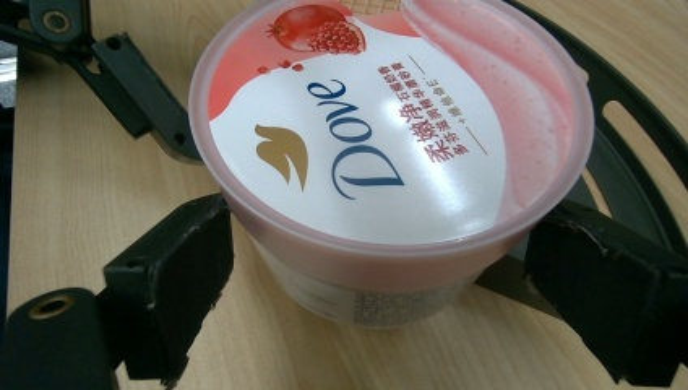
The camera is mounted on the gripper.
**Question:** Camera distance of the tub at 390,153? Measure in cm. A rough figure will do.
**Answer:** Estimated at 7 cm.

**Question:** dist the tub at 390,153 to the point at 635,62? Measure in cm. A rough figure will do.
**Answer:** ~35 cm

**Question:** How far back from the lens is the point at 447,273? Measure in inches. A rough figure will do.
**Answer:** Its depth is about 3 in.

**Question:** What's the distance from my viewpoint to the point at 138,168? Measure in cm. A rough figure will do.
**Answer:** About 21 cm.

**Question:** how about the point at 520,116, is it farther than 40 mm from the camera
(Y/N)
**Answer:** Y

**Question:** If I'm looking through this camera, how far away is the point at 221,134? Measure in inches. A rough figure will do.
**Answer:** Looks like 3 in.

